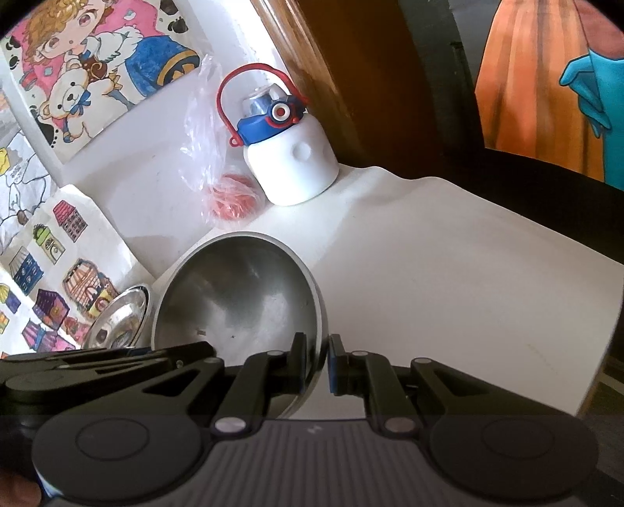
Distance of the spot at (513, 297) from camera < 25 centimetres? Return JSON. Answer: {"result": true}
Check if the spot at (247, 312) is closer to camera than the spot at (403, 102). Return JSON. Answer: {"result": true}
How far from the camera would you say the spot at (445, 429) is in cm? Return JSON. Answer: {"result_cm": 5.0}
